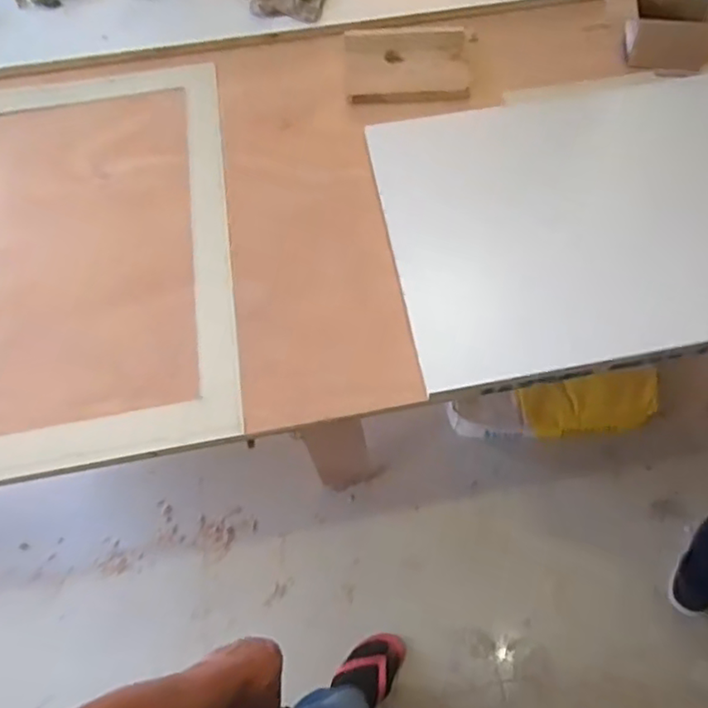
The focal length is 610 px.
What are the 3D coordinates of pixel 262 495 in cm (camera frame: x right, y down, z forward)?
(-21.4, 33.8, 149.6)

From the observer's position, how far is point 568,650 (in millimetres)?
1301

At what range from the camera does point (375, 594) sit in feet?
4.531

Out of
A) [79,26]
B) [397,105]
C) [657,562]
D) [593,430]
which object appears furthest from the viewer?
[593,430]

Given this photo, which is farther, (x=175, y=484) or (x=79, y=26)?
(x=175, y=484)

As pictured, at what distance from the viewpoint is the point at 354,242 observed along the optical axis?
884mm

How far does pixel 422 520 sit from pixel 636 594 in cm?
49.7

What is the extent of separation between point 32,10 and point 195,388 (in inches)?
34.55

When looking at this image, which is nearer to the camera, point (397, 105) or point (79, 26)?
point (397, 105)

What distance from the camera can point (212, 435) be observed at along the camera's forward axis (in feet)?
2.458

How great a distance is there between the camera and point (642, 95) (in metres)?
0.976

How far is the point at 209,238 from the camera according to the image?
0.902m

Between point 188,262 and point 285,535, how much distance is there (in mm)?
794

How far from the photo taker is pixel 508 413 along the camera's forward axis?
1478 mm

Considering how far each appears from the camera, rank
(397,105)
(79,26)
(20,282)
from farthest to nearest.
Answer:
(79,26) → (397,105) → (20,282)

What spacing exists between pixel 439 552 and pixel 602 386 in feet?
1.882

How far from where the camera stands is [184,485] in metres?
1.520

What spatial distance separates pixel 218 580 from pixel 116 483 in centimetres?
33.5

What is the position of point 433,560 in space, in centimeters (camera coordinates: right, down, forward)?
(18.6, 47.5, 141.8)

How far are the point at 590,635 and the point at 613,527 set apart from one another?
24.0 centimetres

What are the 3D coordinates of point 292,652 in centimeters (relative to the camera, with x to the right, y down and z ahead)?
(-12.7, 63.5, 133.5)

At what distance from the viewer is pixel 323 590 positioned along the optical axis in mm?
1385
